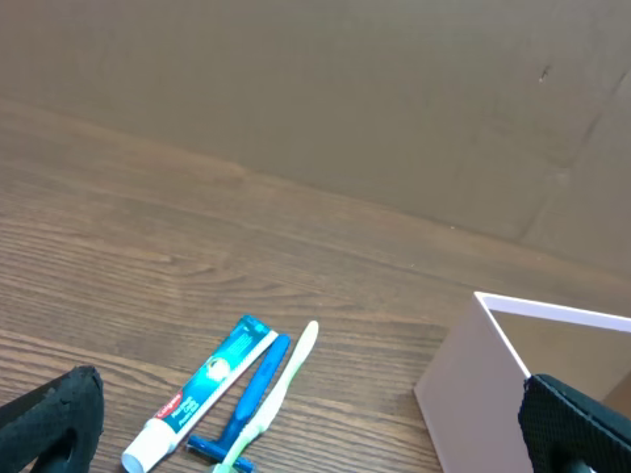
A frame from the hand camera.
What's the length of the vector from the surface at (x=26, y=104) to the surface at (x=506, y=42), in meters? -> 0.621
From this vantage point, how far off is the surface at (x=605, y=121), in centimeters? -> 56.3
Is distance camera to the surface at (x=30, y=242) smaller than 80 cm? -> yep
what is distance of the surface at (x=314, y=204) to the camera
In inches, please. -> 22.4
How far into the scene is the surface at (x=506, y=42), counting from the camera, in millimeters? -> 515
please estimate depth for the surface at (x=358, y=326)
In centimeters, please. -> 38.3
